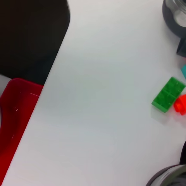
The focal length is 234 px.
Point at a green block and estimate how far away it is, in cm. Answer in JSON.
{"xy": [169, 94], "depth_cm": 22.7}
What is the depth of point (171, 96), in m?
0.226
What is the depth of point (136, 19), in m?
0.265
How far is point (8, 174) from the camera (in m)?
0.220
